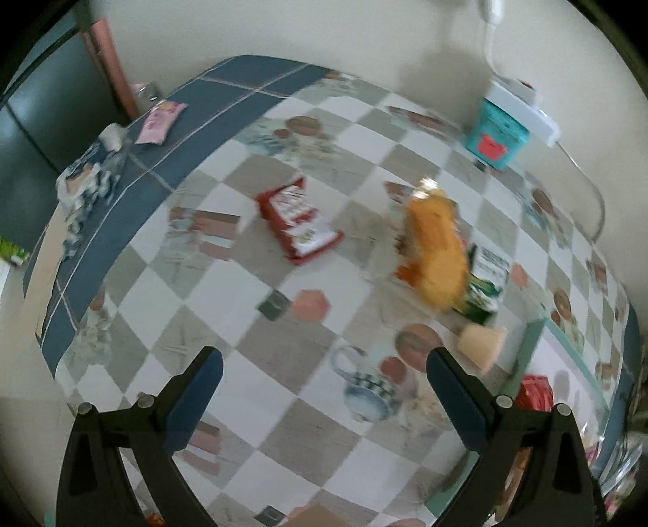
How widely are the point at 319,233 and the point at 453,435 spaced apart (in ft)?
0.74

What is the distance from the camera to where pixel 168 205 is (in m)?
0.24

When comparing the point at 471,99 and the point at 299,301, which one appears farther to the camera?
the point at 471,99

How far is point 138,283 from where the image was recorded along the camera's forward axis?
0.21 metres

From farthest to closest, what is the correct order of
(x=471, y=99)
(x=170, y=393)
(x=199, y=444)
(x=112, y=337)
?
(x=471, y=99) > (x=112, y=337) > (x=199, y=444) > (x=170, y=393)

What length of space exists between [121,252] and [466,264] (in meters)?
0.35

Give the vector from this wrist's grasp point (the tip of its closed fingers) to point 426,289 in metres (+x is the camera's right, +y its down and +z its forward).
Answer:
(0.077, -0.027, 0.043)

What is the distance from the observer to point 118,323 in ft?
0.64

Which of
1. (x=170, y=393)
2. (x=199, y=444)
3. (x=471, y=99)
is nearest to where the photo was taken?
(x=170, y=393)

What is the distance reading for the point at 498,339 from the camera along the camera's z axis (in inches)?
6.55

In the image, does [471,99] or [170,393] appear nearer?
[170,393]

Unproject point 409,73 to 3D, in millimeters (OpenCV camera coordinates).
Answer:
(144, -342, 292)

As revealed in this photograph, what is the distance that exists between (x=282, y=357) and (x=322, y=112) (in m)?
0.32

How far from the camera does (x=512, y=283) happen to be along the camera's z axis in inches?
8.90

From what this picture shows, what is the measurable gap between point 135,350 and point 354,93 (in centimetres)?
45.8

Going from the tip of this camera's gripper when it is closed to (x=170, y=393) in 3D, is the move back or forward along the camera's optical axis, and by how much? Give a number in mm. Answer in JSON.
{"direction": "back", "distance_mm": 63}

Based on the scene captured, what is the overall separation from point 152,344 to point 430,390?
0.26 m

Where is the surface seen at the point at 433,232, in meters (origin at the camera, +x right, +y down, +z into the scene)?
(0.081, -0.034, 0.168)

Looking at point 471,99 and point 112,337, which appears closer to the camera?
point 112,337

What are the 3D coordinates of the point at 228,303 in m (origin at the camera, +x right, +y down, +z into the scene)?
(-0.083, 0.021, 0.209)

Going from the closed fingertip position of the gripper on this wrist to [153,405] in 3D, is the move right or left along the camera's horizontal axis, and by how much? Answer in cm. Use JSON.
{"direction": "left", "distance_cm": 5.5}

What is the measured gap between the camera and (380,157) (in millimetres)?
272

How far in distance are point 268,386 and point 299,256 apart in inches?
4.37

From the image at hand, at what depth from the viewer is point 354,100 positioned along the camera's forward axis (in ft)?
1.03

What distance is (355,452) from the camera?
172 millimetres

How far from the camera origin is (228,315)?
0.676 ft

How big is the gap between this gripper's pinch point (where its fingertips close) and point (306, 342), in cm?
7.5
